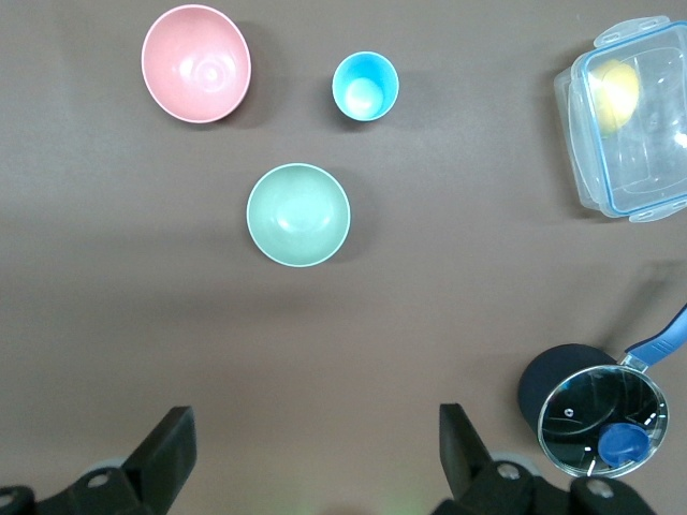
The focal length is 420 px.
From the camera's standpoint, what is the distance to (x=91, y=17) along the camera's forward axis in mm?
544

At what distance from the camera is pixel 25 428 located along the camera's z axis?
674mm

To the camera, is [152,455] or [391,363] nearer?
[152,455]

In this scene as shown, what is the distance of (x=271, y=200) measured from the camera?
57.5cm

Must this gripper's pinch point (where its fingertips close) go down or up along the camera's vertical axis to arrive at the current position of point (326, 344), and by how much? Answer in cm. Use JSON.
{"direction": "down", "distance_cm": 7.1}

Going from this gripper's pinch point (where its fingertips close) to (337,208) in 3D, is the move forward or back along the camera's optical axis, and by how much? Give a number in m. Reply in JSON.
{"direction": "forward", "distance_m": 0.415}

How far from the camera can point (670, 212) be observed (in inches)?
21.34

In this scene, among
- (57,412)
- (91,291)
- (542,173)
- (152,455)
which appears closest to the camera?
(152,455)

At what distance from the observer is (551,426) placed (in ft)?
1.870

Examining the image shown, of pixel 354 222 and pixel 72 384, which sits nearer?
pixel 354 222

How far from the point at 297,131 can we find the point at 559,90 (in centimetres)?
35.4

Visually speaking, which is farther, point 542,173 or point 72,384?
point 72,384

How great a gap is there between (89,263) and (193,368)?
0.222m

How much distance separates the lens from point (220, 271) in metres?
0.615

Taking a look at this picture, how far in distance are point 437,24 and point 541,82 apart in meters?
0.158

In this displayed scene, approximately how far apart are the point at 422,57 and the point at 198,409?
0.619m

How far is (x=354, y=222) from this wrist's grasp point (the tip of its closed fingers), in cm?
44.8

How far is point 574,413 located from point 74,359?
2.454ft

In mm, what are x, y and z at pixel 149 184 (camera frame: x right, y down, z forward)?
(-280, -107, 590)

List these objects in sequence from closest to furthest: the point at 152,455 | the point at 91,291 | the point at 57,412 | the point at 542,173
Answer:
the point at 152,455 → the point at 542,173 → the point at 91,291 → the point at 57,412

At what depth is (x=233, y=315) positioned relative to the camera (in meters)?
0.628

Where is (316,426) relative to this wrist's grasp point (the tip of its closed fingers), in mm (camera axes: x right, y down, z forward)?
(-37, 208, 499)

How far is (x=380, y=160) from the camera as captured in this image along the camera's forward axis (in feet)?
1.894

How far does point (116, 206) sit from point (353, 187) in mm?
344

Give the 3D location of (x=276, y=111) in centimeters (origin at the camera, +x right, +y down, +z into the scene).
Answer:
(-9.5, -20.2, 56.6)

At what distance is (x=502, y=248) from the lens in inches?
23.51

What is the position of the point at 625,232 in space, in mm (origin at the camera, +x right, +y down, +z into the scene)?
(399, -38, 589)
